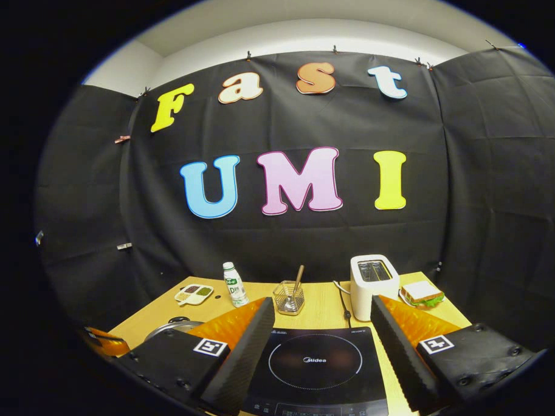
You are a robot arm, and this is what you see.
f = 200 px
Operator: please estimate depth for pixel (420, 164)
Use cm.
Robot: Depth: 80.0 cm.
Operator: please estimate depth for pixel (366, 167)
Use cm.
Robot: Depth: 85.9 cm.
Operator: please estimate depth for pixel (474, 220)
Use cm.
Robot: Depth: 57.8 cm.
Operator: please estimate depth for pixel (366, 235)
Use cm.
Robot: Depth: 87.2 cm.
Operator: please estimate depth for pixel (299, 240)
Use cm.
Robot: Depth: 94.1 cm.
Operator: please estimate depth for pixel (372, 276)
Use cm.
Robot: Depth: 46.8 cm.
